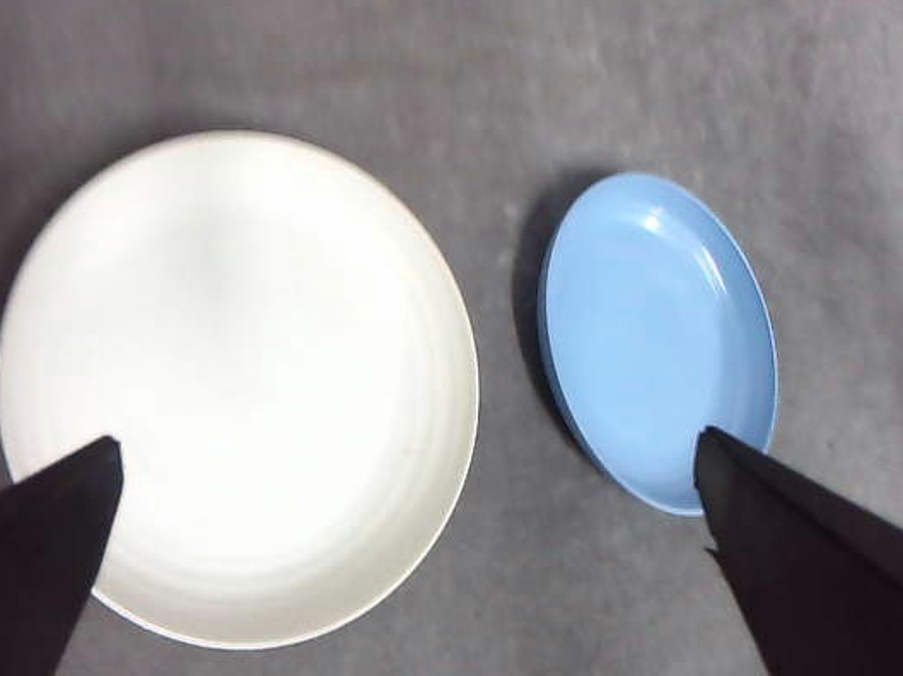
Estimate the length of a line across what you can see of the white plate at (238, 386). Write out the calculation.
Actual size ~ 20.1 cm
Edge pixels: (95, 178), (387, 595)
Apparent size = sqrt((387 - 95)**2 + (595 - 178)**2) = 509 px
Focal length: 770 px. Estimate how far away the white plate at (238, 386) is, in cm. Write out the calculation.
Distance from the camera = focal length * actual size / apparent size = 770 * 20.1 / 509 = 30.4 cm
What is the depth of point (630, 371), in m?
0.457
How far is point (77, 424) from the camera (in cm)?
28.9
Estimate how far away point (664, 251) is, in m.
0.499
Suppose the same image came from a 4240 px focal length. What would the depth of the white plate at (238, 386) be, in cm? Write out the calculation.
Distance from the camera = focal length * actual size / apparent size = 4240 * 20.1 / 509 = 167.4 cm
